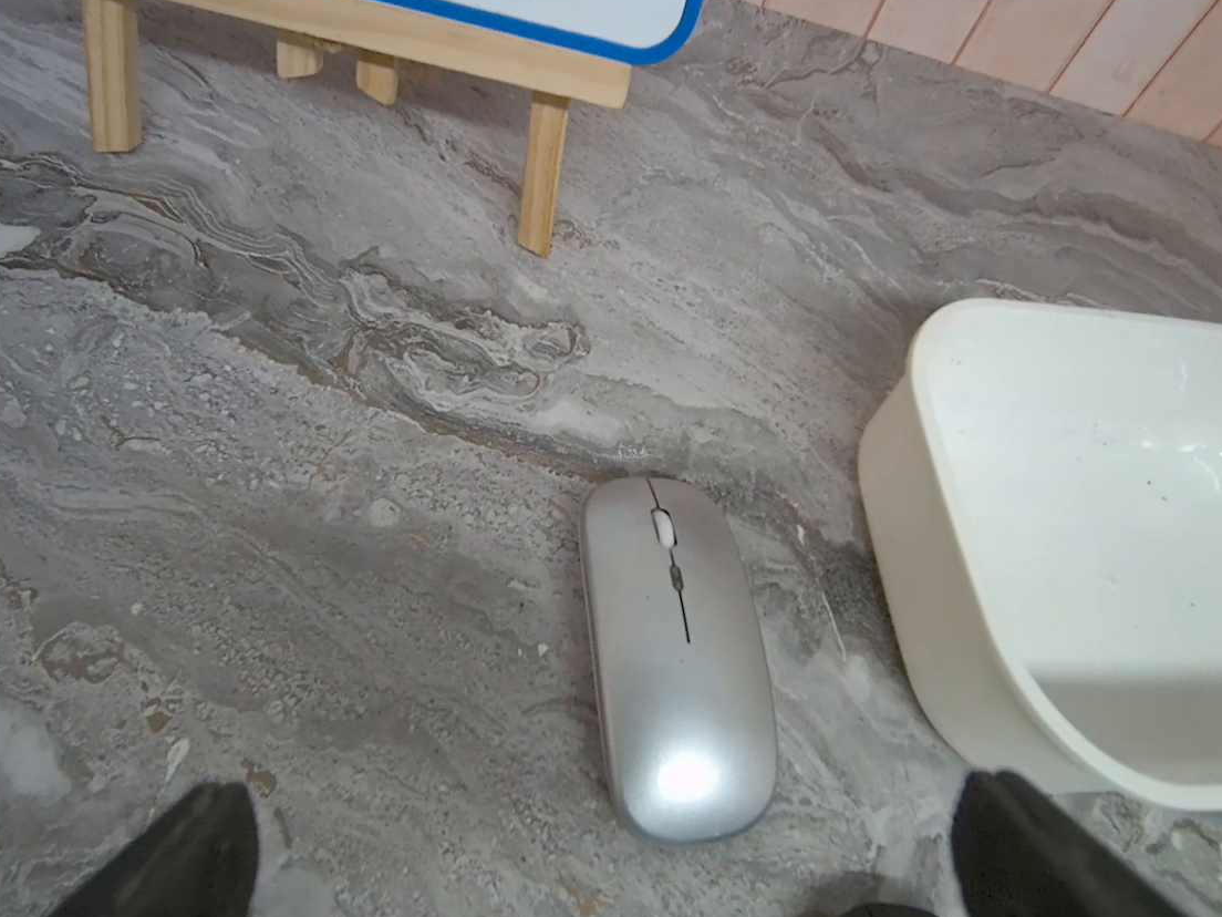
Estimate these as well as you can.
Jaw opening for the outer silver mouse at pixel (672, 611)?
=> I'd say 0.053 metres.
Give me the depth of the outer silver mouse at pixel (672, 611).
=> About 0.235 metres.
